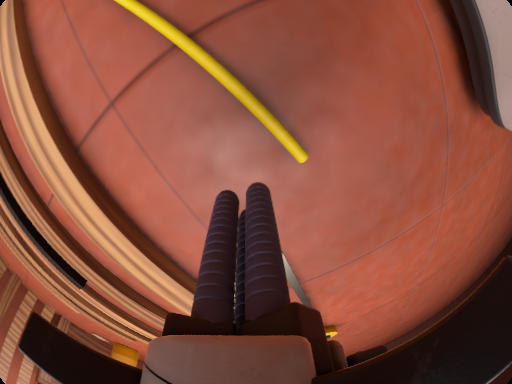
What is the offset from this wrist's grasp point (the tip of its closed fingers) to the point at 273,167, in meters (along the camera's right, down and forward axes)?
(0.031, -0.037, 0.105)

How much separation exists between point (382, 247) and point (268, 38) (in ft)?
1.454

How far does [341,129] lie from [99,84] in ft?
1.096

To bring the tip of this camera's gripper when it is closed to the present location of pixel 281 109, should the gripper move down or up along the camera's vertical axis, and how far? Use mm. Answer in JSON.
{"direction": "up", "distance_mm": 102}

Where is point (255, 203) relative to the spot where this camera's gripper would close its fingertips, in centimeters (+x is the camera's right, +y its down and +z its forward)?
(0.8, 0.1, -3.4)

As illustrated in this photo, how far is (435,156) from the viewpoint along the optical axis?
241mm

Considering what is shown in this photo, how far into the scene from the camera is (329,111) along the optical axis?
0.209 meters

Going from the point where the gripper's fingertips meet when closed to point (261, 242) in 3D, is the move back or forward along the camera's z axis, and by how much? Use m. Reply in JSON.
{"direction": "back", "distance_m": 0.060}

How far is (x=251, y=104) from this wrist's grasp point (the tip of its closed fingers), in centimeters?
11.1

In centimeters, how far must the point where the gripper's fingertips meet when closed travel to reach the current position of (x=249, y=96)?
11.6

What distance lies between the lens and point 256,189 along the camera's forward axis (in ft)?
0.389

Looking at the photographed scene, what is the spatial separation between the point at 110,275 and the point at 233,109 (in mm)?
498

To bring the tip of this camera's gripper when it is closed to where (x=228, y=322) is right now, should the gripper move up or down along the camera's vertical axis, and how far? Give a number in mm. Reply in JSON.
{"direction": "down", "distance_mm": 40}

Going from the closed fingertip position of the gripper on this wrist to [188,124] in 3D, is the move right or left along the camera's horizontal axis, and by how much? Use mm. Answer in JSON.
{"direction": "left", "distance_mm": 74}

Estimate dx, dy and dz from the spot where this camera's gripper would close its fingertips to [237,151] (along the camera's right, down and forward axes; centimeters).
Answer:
(-1.5, -5.6, 9.2)

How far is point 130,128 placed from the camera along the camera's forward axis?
0.205 meters

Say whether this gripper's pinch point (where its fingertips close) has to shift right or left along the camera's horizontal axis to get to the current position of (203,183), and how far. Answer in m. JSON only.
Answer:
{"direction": "left", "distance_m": 0.064}

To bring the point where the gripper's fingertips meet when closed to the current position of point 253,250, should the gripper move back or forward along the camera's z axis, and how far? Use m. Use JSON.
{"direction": "back", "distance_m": 0.063}

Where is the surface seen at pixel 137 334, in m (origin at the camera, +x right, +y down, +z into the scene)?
(-0.602, 0.724, 0.642)

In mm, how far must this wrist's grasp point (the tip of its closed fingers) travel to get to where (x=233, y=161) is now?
110
